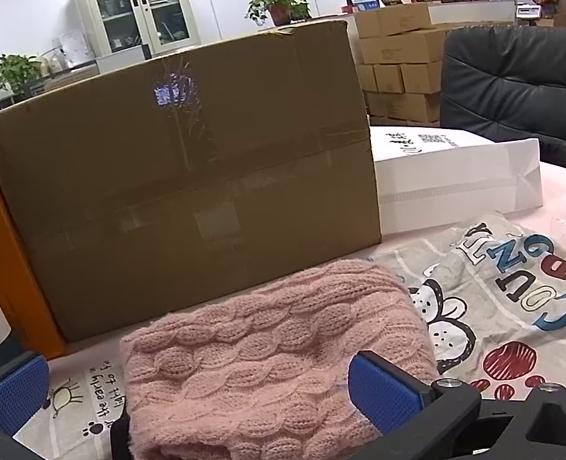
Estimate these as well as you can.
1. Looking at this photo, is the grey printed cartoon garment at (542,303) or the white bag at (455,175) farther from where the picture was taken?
the white bag
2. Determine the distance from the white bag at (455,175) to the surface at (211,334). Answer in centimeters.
42.6 centimeters
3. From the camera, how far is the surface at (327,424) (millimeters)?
259 millimeters
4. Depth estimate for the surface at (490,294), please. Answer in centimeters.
42.2 centimeters
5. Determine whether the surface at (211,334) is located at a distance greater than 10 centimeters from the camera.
yes
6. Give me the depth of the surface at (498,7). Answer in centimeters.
356.4 centimeters
